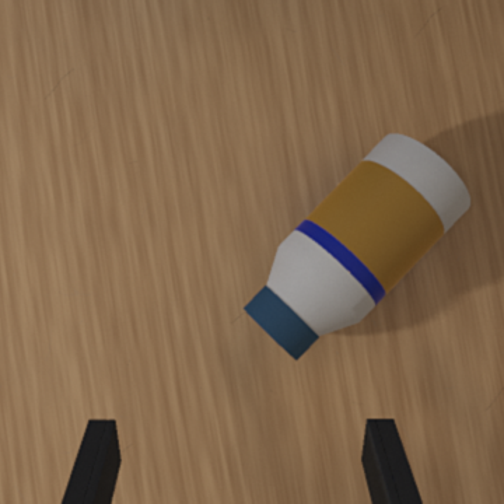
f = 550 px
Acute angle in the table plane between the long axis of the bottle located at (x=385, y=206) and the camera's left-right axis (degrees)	46°
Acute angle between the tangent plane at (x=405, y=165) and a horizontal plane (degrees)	25°
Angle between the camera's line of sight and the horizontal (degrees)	87°
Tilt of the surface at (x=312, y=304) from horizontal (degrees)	28°
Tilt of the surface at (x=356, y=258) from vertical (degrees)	87°
